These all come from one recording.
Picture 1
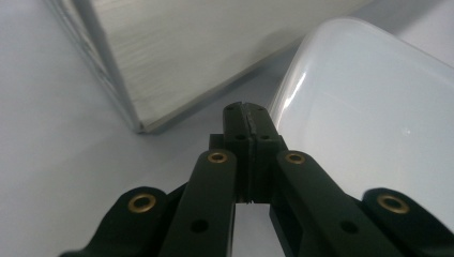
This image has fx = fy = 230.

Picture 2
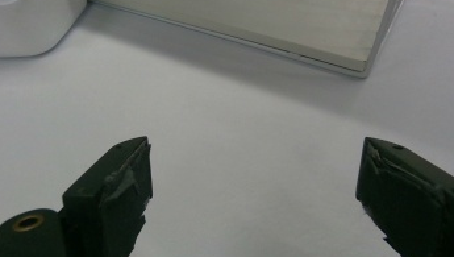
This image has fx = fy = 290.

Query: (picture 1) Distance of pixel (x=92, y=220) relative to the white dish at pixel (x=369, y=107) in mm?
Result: 218
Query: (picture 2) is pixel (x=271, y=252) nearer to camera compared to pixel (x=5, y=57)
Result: yes
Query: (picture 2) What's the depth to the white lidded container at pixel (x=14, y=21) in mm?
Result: 248
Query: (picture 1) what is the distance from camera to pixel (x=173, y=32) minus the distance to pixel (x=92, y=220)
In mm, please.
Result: 37
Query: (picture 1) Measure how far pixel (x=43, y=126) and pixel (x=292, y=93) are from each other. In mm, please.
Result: 168
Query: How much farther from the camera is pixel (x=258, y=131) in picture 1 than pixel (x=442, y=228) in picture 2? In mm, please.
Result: 31
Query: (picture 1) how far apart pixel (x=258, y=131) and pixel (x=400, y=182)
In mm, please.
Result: 150
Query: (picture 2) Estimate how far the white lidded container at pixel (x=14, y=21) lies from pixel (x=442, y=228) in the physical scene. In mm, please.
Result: 317
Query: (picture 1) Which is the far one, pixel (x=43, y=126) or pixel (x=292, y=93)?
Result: pixel (x=292, y=93)
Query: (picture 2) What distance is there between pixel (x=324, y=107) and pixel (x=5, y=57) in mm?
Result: 297
